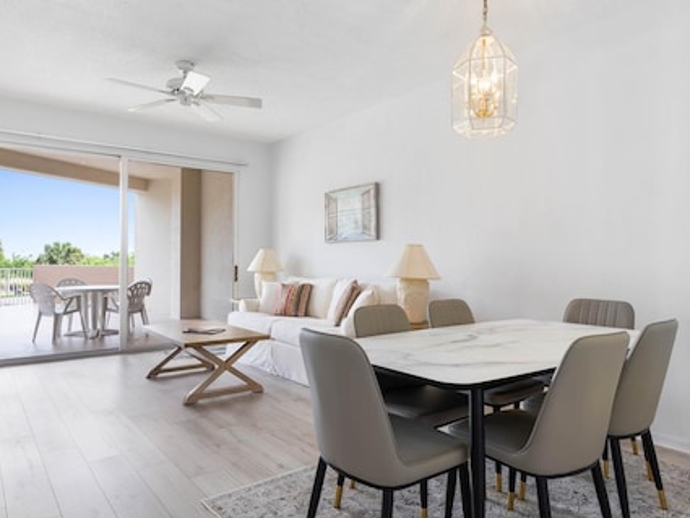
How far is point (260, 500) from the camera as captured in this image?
7.40 feet

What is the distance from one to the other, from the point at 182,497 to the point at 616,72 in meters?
3.67

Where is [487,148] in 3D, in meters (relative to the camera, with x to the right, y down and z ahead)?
(1.16, -0.91, 4.23)

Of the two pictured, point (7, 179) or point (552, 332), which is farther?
point (7, 179)

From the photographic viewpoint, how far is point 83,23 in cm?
330

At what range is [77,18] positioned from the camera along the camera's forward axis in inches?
127

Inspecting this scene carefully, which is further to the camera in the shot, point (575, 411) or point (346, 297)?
point (346, 297)

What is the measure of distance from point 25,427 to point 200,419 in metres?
1.13

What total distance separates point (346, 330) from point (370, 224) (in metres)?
1.61

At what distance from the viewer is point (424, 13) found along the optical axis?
328cm

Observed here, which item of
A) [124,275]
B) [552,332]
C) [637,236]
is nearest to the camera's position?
[552,332]

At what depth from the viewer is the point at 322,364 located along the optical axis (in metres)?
1.64

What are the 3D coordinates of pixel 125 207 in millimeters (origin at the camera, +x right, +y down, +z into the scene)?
(-2584, -606, 5699)

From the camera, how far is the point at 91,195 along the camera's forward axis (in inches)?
227

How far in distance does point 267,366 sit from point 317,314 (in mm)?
755

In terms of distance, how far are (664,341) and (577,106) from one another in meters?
2.12

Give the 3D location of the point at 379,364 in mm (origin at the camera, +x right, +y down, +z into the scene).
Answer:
(119, 386, 1828)

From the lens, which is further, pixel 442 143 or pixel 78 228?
pixel 78 228

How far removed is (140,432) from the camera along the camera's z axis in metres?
3.08

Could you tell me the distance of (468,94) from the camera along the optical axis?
7.91 feet

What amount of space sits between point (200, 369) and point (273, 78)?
2.79 metres

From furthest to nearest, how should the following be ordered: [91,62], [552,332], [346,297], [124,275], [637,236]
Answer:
[124,275], [346,297], [91,62], [637,236], [552,332]

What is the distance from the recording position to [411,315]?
4.37m
